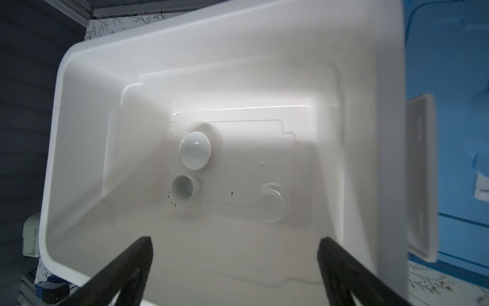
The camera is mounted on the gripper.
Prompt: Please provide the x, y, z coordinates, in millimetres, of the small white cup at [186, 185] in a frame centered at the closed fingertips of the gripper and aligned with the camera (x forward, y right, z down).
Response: 200, -84, 8

